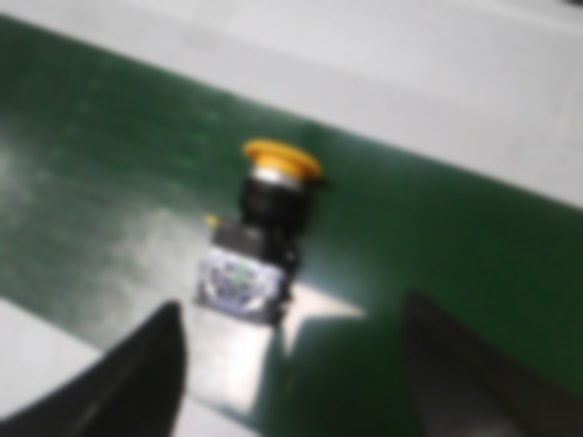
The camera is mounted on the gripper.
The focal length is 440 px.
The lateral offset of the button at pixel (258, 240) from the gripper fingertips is 16 mm to the left.
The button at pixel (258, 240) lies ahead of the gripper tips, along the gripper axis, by 79 mm.
